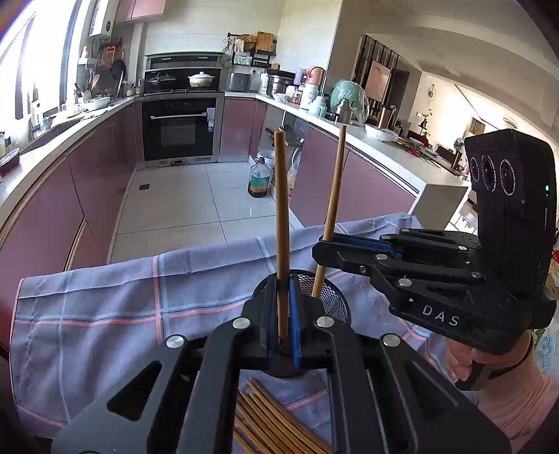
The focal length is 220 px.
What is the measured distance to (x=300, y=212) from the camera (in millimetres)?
1446

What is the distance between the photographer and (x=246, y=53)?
1.91 m

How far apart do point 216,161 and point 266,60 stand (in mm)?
1423

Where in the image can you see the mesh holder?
[325, 300]

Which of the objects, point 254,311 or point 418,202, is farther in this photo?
point 418,202

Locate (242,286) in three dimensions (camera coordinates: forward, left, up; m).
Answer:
(0.307, 0.057, -0.090)

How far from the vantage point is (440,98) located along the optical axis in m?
3.13

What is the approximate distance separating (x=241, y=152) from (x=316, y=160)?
4.425ft

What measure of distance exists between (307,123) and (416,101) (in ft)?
13.01

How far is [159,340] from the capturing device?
0.21 m

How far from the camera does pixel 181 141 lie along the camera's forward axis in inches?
75.99

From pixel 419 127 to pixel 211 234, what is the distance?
15.388ft

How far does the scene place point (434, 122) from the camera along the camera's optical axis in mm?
3468

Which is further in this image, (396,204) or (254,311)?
(396,204)

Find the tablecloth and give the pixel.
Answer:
(105, 314)

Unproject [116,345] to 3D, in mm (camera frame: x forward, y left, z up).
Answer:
(180, 210, -154)

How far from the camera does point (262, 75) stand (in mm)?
1929

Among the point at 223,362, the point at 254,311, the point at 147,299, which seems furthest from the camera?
the point at 147,299

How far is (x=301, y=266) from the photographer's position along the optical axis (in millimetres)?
351
